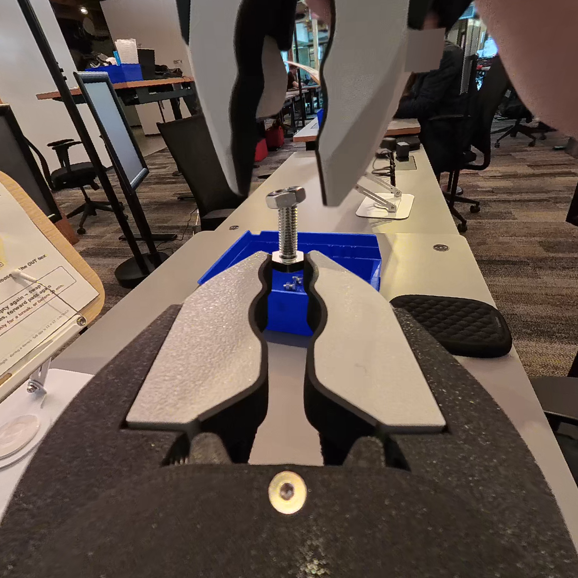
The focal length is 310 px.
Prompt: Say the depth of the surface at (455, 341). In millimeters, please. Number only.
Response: 470

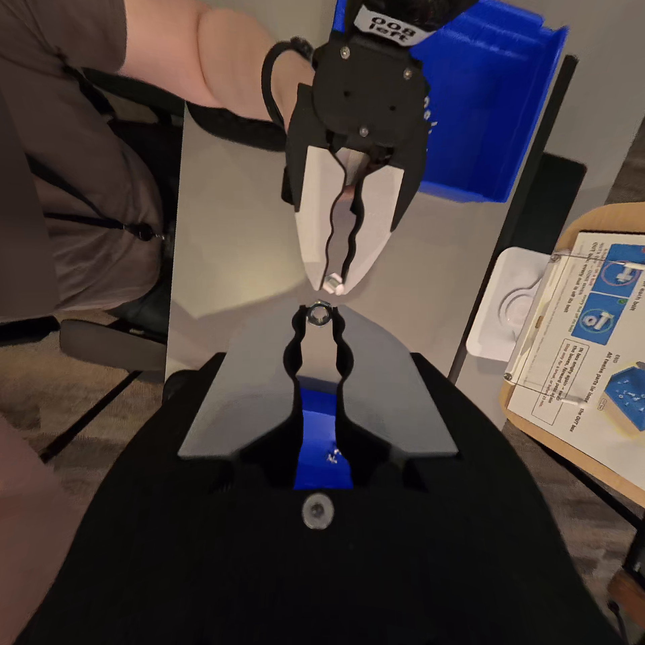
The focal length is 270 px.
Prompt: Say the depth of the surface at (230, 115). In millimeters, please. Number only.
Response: 403

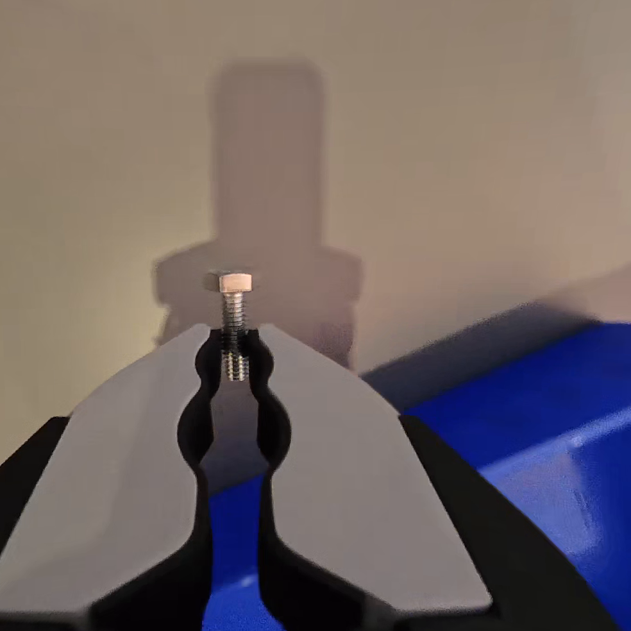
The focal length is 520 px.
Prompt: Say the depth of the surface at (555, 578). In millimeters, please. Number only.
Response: 70

